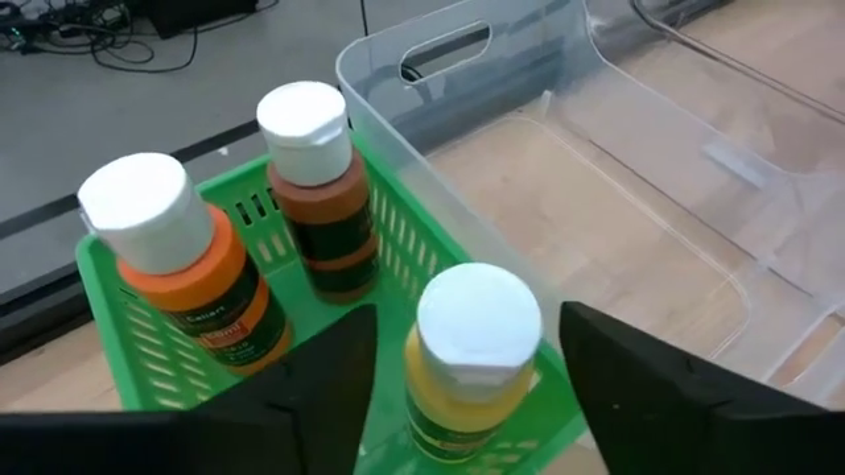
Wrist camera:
What two moves in the plane normal to the approach direction would put the TCP in line with the orange paint bottle located at (x=186, y=264)? [inches]
Left: 3.1 inches, up: 0.3 inches.

whats the distance to the yellow paint bottle located at (x=477, y=331) from the gripper fingers
[inches]
Approximately 0.8 inches.

In the wrist image, what vertical offset does the green tray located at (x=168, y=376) have from the end effector's pointing axis? [inches]
Down: 1.6 inches.

In the eye-in-hand camera, how far vertically is the white cap located at (x=145, y=210) from the gripper's approach line? [inches]
Up: 1.0 inches.

Should the end effector go left or right so it's aligned with the white cap located at (x=145, y=210)?
Left.

Is it a move to the right to line the TCP up with the green tray?
No.

